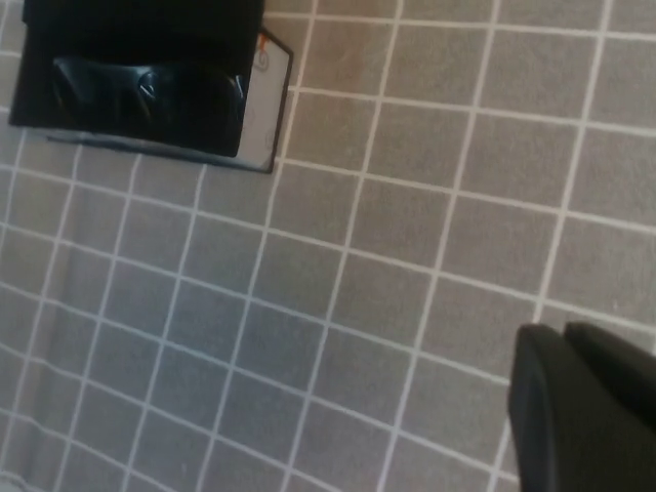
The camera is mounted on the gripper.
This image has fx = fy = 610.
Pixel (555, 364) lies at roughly 3.8 in from the camera.
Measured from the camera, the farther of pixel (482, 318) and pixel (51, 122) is pixel (51, 122).
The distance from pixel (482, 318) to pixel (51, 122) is 10.7 in.
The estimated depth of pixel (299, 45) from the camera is 13.3 in.
